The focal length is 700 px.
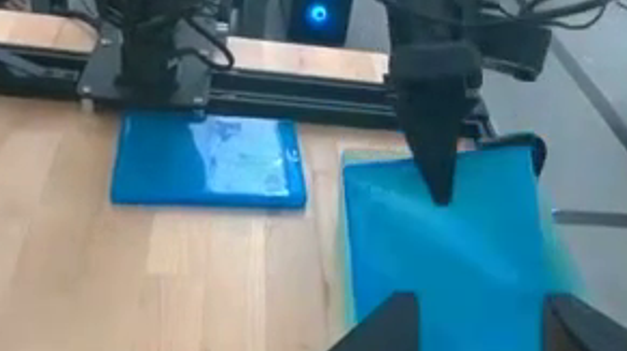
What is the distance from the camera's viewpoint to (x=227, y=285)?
56.6 centimetres

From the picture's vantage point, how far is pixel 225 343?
518 mm

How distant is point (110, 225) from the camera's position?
0.609 meters

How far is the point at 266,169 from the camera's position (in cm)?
68.9

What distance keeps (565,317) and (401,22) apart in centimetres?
40.2

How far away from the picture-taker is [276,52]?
0.899m

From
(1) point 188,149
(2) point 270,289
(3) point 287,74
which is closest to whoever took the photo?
(2) point 270,289

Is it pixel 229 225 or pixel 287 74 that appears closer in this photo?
pixel 229 225

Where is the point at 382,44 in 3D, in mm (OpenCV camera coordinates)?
(304, -553, 2975)

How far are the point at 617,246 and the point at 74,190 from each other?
184.7cm

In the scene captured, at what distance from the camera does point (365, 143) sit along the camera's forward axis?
30.07 inches

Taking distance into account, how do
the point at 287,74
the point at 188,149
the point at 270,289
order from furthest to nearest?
the point at 287,74 > the point at 188,149 > the point at 270,289

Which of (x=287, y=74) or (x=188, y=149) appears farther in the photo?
(x=287, y=74)

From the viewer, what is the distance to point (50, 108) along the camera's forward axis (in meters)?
0.736

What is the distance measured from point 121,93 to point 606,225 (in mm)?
1838

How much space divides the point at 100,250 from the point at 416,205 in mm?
257

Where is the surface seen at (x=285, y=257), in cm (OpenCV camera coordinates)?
(-2.1, 7.1, 60.1)

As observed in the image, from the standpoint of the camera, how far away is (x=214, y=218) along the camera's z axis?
630 mm

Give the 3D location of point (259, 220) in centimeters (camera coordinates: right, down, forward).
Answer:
(-4.5, 4.1, 63.5)

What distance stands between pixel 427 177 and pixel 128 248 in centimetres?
25.3

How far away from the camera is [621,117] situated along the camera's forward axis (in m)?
2.771

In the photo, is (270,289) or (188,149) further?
(188,149)

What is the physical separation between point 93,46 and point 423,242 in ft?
1.660
